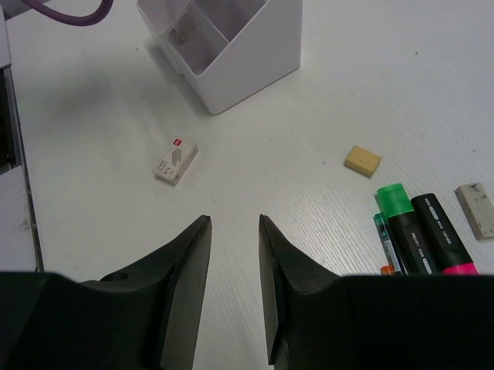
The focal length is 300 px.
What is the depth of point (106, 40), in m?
0.50
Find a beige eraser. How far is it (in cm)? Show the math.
Pixel: (363, 161)
Edges: (348, 154), (376, 168)
Size in the image = √((376 − 348)² + (168 − 154)²) = 31 px
Actual size ≈ 3.2 cm
Distance from the camera = focal length × actual size ÷ size in the image = 300 × 3.2 ÷ 31 = 31.0 cm
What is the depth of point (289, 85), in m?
0.40
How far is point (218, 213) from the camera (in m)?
0.34
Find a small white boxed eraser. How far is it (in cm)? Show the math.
Pixel: (172, 166)
Edges: (163, 178), (189, 141)
Size in the image = √((189 − 163)² + (178 − 141)²) = 45 px
Actual size ≈ 5.5 cm
Distance from the camera = focal length × actual size ÷ size in the image = 300 × 5.5 ÷ 45 = 36.7 cm
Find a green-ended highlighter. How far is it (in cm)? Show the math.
Pixel: (395, 204)
Edges: (395, 237), (420, 225)
Size in the image = √((420 − 395)² + (237 − 225)²) = 28 px
Actual size ≈ 2.6 cm
Distance from the camera = focal length × actual size ÷ size in the image = 300 × 2.6 ÷ 28 = 27.9 cm
